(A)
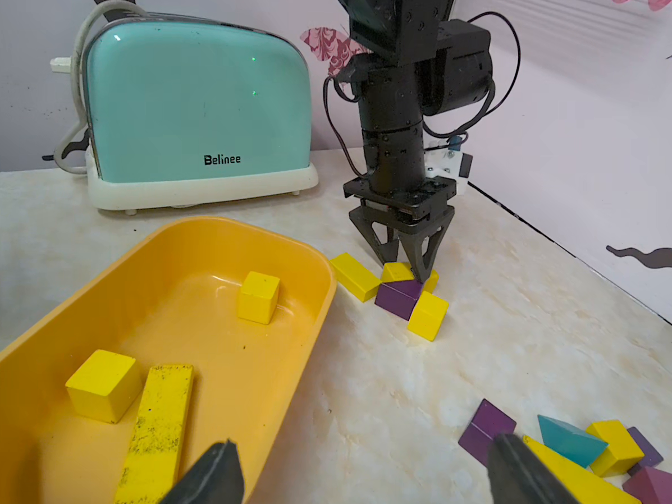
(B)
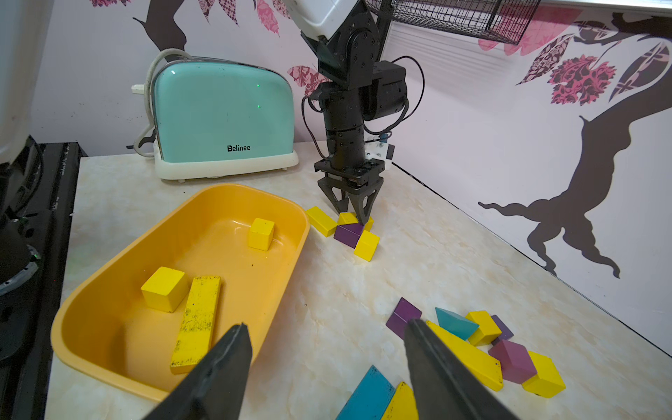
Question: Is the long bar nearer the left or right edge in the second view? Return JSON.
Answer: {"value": "right"}

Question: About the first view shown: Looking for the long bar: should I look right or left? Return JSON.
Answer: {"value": "right"}

